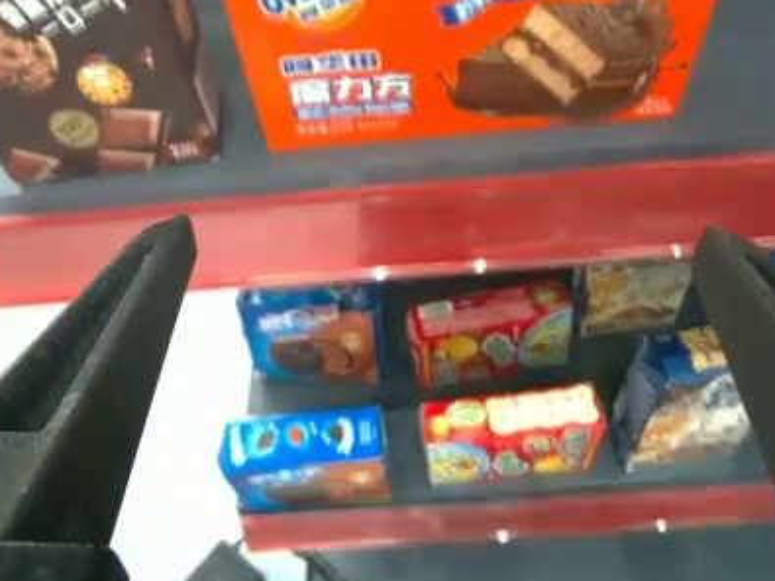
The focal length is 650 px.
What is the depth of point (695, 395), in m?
0.477
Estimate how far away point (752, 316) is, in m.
0.105
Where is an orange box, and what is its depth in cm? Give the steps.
Pixel: (428, 28)
Edge pixels: (236, 35), (703, 35)
Span in the image = 703 - 236 = 467 px
Real span: about 17.0 cm
Depth = focal length * real span / span in the image = 650 * 17.0 / 467 = 23.7 cm
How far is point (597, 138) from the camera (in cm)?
26.3
